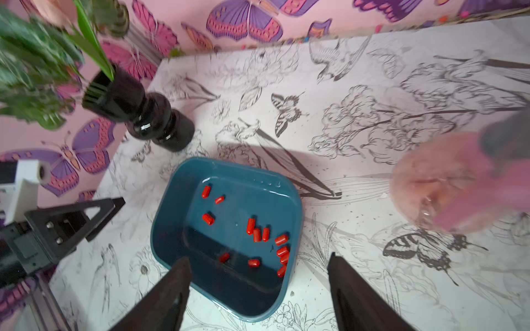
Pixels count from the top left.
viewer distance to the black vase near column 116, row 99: 31.0 centimetres.
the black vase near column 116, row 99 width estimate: 8.7 centimetres.
